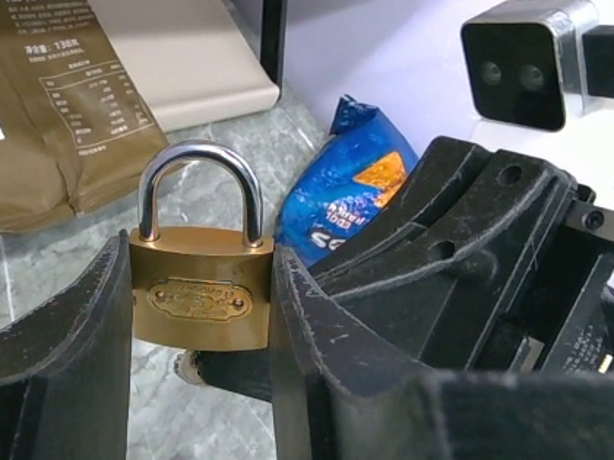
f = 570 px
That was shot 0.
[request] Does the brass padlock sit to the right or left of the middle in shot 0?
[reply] Left.
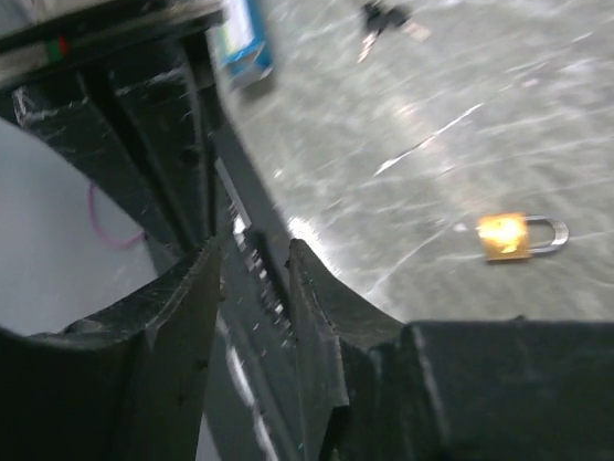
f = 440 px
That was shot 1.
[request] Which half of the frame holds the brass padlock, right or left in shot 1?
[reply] Right.
